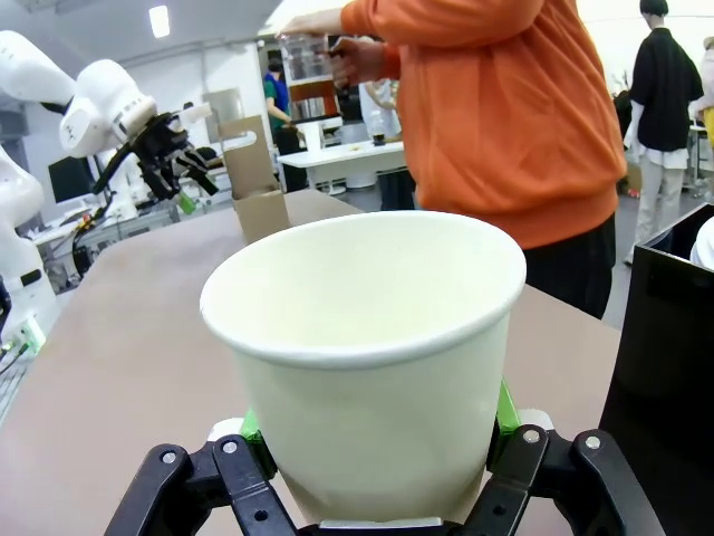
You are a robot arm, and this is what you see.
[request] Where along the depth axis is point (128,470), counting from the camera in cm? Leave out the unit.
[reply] 24.5
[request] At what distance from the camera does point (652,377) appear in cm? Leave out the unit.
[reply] 14.2
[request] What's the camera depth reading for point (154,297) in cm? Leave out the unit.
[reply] 55.2
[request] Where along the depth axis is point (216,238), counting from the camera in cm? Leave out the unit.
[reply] 79.1
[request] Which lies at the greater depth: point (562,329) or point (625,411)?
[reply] point (562,329)
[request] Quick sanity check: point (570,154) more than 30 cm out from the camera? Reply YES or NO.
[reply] YES
